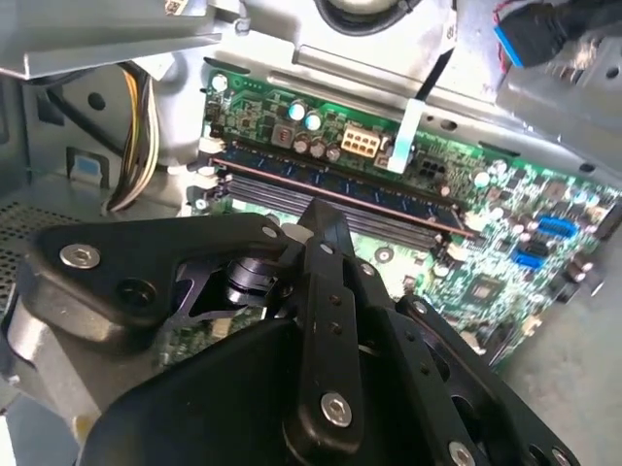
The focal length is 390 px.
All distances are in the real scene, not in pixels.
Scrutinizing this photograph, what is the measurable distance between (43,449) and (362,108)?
214 millimetres

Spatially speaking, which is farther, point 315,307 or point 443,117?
point 443,117

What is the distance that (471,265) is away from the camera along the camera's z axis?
24.6 centimetres

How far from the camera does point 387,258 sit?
0.811ft

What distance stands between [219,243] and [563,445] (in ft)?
0.294

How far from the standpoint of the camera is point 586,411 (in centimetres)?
21.5

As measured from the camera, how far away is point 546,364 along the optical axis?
0.825 ft

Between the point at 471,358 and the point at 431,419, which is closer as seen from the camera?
the point at 431,419

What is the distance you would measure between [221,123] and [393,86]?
0.097 metres

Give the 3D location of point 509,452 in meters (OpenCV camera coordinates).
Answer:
(0.040, 0.044, 0.076)

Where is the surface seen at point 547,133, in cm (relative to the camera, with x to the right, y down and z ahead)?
(9.6, -4.0, 15.5)

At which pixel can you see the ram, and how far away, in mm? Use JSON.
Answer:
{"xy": [331, 187], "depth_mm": 193}

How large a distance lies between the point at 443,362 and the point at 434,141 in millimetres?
141

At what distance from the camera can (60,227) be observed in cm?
7.4

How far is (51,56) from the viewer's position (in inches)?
3.13

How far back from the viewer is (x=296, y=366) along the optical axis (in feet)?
0.230

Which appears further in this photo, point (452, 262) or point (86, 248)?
point (452, 262)

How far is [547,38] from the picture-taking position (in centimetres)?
14.3
